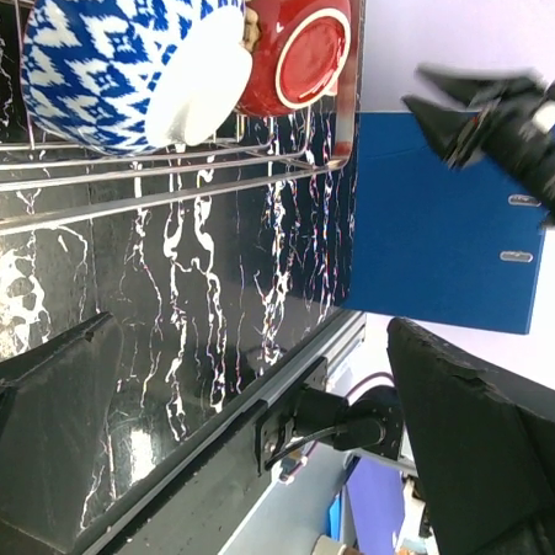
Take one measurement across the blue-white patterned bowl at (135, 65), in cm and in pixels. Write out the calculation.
Actual size ≈ 9.3 cm
Edges: (22, 58), (250, 58)
Apparent size = 250 - 22 = 228 px
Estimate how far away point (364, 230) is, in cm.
75.1
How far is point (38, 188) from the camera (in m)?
0.260
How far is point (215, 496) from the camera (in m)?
0.477
